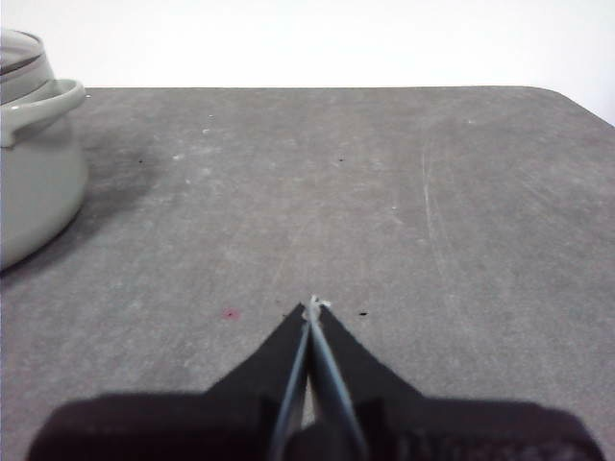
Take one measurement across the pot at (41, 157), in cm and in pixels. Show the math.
Physical size ≈ 14.5 cm
Opposite edges: (43, 49), (43, 243)
Size in the image = 243 − 49 = 194 px
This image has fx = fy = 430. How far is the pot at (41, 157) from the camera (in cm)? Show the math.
Depth = focal length × physical size ÷ size in the image = 430 × 14.5 ÷ 194 = 32.1 cm
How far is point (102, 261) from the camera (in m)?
0.335
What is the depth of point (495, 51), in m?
0.687
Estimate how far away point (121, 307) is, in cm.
29.3
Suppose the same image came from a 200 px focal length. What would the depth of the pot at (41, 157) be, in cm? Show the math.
Depth = focal length × physical size ÷ size in the image = 200 × 14.5 ÷ 194 = 14.9 cm
